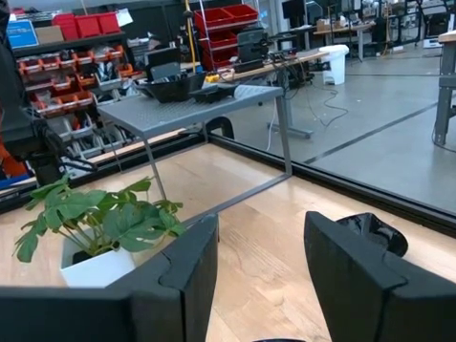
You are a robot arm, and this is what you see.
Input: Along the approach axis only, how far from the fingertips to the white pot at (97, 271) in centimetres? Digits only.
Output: 17.1
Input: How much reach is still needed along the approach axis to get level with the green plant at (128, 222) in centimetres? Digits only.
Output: 16.9
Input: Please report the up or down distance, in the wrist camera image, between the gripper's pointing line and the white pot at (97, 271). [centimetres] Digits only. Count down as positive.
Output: +15.8
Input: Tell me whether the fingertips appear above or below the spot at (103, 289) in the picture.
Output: above
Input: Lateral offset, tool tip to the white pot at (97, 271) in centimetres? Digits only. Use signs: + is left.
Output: +15.0
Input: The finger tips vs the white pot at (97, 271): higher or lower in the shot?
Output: higher
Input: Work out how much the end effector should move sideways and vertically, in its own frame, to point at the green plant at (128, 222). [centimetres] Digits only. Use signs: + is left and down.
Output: +10.8, +9.6
